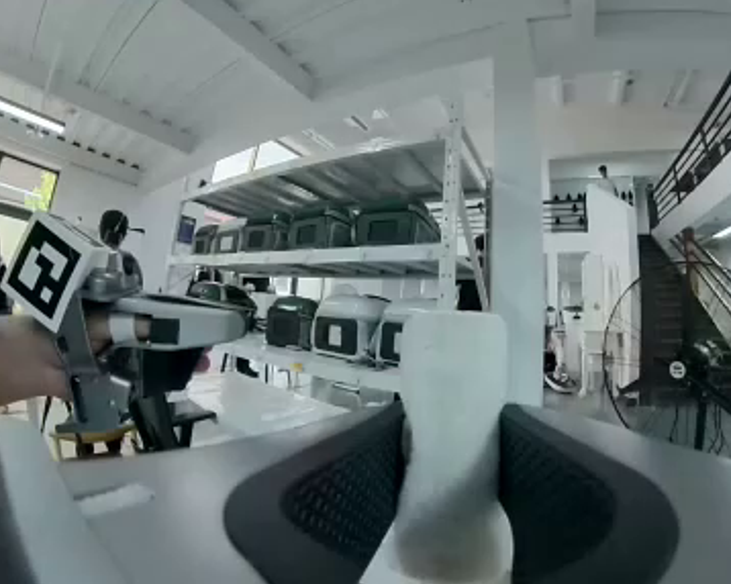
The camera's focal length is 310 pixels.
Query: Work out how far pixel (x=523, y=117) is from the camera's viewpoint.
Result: 1.2 metres
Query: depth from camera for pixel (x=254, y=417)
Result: 1.6 metres
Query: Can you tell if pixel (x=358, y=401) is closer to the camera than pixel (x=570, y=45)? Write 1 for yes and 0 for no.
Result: 0
